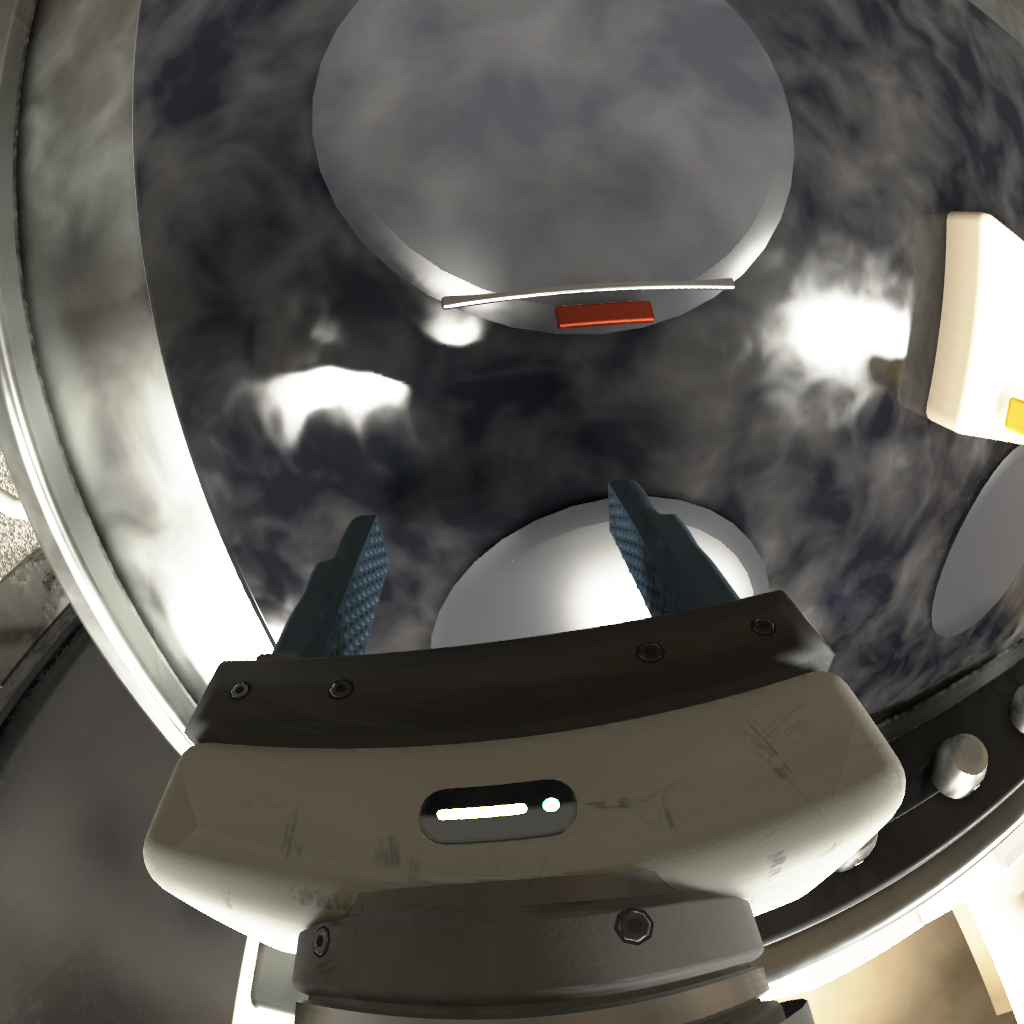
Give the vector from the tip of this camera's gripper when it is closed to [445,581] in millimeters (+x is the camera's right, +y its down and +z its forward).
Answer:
(-24, 27, 40)

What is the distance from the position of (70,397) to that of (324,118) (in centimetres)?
19.0

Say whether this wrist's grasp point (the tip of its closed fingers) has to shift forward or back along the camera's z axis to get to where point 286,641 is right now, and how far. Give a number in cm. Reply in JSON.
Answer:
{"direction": "back", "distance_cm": 6.4}

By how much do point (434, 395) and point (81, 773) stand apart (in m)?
1.07

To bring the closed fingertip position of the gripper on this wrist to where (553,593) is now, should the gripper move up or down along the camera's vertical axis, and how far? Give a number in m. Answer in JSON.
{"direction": "down", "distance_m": 0.033}

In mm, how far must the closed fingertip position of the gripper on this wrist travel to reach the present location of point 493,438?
34

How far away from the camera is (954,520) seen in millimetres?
214

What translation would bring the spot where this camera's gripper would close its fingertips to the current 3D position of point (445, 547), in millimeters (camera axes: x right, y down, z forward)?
(-22, 12, 32)

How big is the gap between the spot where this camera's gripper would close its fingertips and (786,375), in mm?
138

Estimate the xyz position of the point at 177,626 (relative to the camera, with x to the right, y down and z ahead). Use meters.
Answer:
(-0.205, 0.070, 0.228)

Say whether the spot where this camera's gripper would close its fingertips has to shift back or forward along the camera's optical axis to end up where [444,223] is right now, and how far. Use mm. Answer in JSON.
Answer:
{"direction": "back", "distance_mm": 29}

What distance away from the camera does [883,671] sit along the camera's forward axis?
0.907 feet

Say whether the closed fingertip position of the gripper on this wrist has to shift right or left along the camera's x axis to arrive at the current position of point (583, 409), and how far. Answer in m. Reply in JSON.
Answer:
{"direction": "right", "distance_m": 0.033}

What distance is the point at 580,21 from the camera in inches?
3.86

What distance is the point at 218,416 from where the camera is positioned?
6.36 inches

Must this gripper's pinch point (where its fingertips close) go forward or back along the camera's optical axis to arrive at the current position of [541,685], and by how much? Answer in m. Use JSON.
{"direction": "back", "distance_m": 0.097}

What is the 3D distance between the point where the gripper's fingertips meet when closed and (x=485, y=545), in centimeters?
3.5

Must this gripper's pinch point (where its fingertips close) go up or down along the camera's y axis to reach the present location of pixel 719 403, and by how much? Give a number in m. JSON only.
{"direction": "up", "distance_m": 0.048}

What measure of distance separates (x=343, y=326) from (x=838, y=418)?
0.22 meters

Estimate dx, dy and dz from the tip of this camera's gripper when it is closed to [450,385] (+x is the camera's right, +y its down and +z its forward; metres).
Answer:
(-0.017, -0.050, 0.001)
